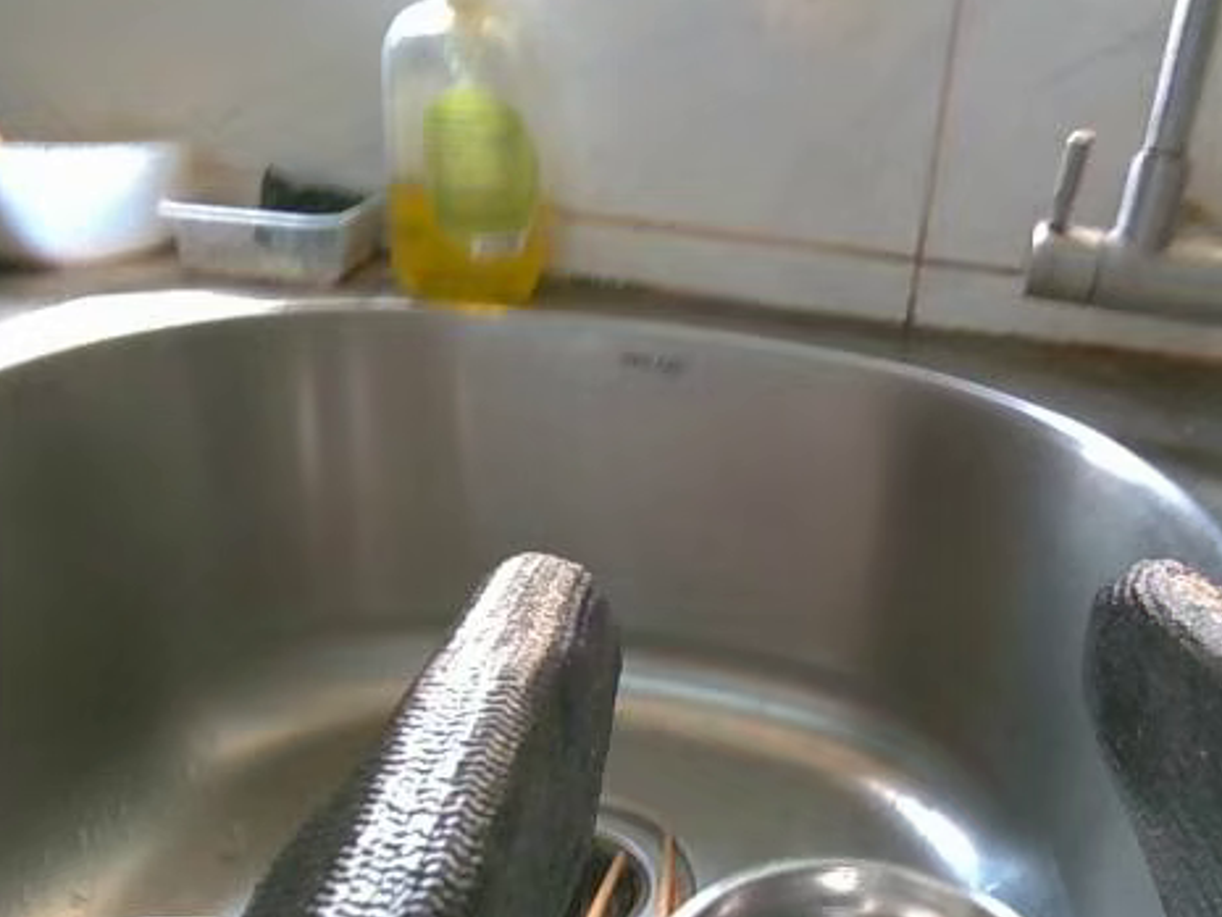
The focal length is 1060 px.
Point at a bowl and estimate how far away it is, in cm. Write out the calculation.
Location: (9, 203)
Edge pixels: (49, 267), (51, 143)
Size in the image = sqrt((51 - 49)^2 + (267 - 143)^2) = 124 px
Real size ≈ 5.7 cm
Depth = focal length * real size / size in the image = 1060 * 5.7 / 124 = 48.7 cm
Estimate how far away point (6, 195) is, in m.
0.457
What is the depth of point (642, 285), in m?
0.548
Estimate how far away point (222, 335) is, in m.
0.455
